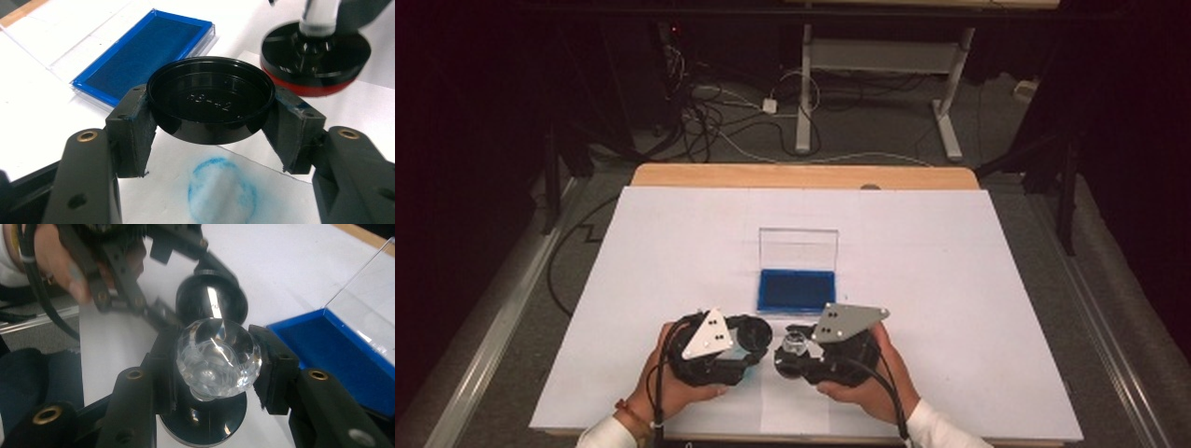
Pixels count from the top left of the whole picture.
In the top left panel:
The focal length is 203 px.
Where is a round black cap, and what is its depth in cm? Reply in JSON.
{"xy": [210, 95], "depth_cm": 9.3}
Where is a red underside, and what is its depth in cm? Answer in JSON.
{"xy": [307, 89], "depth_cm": 10.3}
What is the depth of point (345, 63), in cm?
9.7
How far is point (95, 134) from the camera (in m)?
0.066
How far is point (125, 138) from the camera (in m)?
0.066
